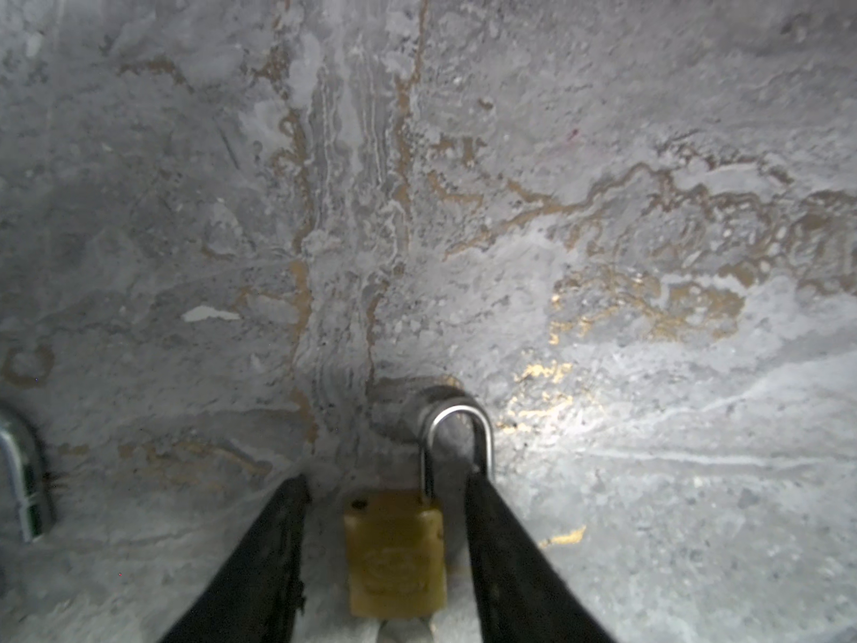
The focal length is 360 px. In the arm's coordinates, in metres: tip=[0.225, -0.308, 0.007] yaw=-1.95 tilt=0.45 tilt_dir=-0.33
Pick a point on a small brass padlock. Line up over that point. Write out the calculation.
Small brass padlock: at (393, 551)
Going straight down, the gripper lands at: (384, 509)
Offset right in the picture ≈ 0.003 m
Offset up in the picture ≈ -0.007 m
Picture right, in the arm's axes = (cos(yaw), sin(yaw)) = (cos(-1.95), sin(-1.95)) = (-0.370, -0.929)
Picture up, in the arm's axes = (-sin(yaw), cos(yaw)) = (0.929, -0.370)
Move = offset right · picture right + offset up · picture up = 0.003 · (-0.370, -0.929) + (-0.007) · (0.929, -0.370) = (-0.008, 0.000) m
New position = tip + move = (0.225, -0.308) + (-0.008, 0.000) = (0.217, -0.308) m
Length of the move = √((-0.008)² + 0.000²) = 0.008 m
Already lined up (within 0.02 m)? 0.008 < 0.02, so yes
